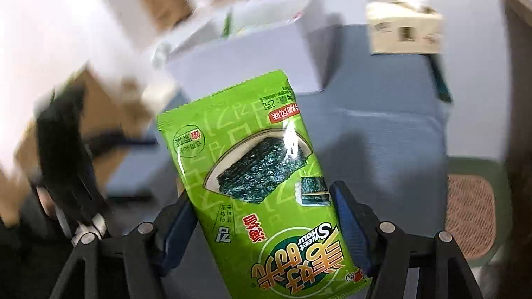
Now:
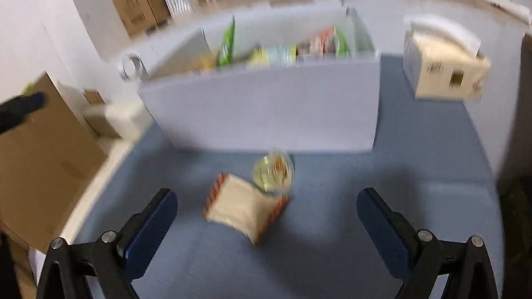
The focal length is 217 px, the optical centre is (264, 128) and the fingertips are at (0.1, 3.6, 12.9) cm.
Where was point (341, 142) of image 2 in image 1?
[292, 85]
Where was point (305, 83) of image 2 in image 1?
[260, 45]
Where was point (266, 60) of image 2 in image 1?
[242, 33]
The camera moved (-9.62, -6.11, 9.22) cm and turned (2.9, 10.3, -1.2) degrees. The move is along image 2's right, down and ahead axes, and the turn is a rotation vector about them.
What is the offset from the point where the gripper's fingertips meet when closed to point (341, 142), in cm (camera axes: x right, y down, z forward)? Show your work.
Match in image 1: (292, 85)
Lens distortion: small
Without the rotation = (292, 85) rotated by (-2.9, -10.3, 1.2) degrees = (254, 97)
Shift in x = 254 - 341 = -87 px
Pixels from centre = 254 - 264 = -10 px
Depth = (focal length × move right - pixels from centre × move ahead) / shift = (217 × (-9.62) - (-10) × 9.22) / (-87) = (-2087.54 - (-92.2)) / (-87) = -1995.34 / (-87) = 22.9 cm
Right of the camera ≈ 8.6 cm
Down from the camera ≈ 1.6 cm
Offset = (right, down, depth) - fingertips = (8.6, 1.6, 22.9) - (0.1, 3.6, 12.9) = (8.5, -2.0, 10.0) cm
If I closed now, would that point be between the fingertips? no
